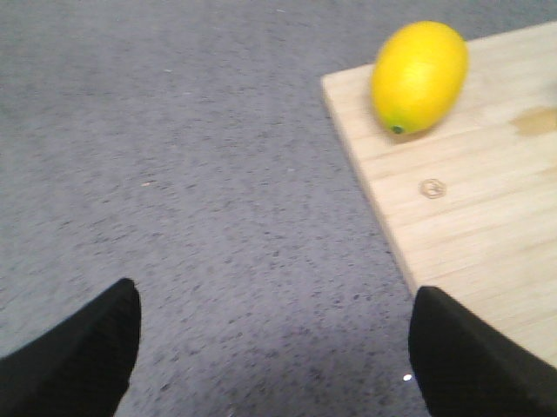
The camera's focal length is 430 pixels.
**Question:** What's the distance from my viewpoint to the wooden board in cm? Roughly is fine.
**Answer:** 29

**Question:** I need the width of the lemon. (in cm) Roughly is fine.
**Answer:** 6

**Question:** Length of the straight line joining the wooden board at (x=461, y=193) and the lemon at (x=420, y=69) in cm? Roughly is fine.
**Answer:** 9

